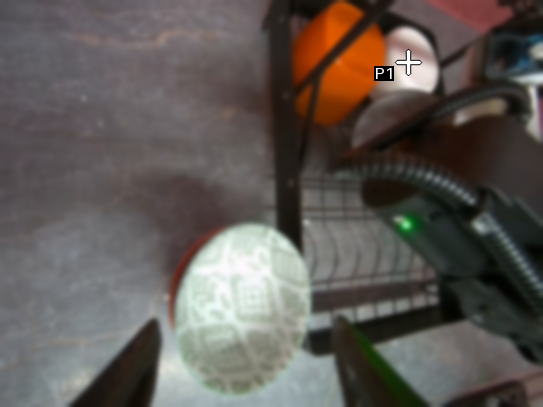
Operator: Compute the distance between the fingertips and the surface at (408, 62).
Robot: 39.6 centimeters
